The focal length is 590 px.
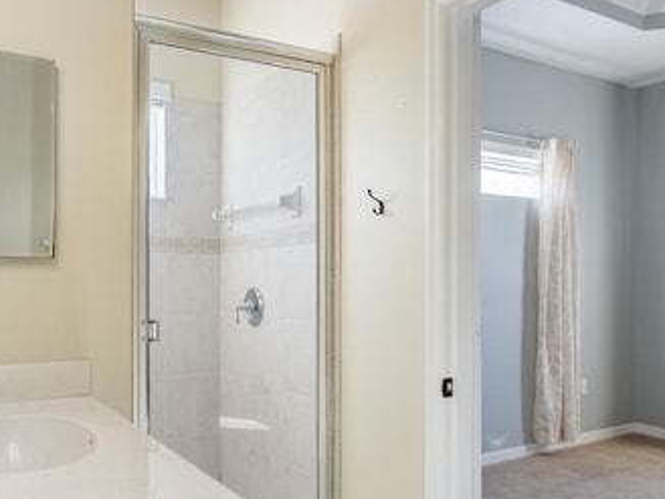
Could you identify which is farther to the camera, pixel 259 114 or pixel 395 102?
pixel 259 114

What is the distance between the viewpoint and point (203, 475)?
38.2 inches

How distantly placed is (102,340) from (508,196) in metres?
3.19

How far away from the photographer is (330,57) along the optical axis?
223 centimetres

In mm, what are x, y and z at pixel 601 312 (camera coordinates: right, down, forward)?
(1957, 491, 4717)

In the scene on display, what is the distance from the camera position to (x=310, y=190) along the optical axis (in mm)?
2258

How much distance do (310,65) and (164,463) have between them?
1592 mm

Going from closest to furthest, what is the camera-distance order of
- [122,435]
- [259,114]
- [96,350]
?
[122,435], [96,350], [259,114]

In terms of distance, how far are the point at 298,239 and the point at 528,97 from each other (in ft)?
8.86

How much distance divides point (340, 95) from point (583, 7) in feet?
6.72

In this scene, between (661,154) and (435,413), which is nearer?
(435,413)

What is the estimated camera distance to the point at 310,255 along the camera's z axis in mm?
2223

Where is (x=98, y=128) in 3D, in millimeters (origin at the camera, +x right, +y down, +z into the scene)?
(-727, -372, 1779)

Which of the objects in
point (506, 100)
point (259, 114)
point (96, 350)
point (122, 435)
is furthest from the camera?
point (506, 100)

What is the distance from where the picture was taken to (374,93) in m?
2.04

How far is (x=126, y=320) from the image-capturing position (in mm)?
1755

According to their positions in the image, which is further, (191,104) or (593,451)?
(593,451)

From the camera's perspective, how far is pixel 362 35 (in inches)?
83.0

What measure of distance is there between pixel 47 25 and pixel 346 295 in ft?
4.20

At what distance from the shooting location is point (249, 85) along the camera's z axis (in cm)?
247

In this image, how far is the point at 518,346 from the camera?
421 cm

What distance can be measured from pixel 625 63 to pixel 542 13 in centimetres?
120

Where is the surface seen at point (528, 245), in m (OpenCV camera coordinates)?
(1.31, -0.01, 4.32)
